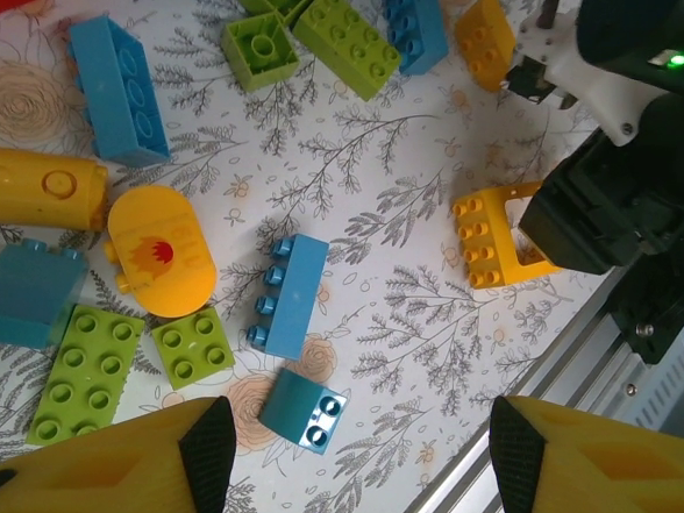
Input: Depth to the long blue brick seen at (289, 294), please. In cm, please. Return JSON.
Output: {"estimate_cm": 23.2}
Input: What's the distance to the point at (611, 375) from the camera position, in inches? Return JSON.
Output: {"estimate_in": 14.1}
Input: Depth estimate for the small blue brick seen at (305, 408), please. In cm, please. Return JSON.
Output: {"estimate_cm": 23.4}
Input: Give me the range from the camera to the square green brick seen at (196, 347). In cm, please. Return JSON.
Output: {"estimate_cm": 22.4}
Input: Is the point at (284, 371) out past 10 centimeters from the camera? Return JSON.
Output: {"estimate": true}
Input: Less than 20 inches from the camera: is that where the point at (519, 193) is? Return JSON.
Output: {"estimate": true}
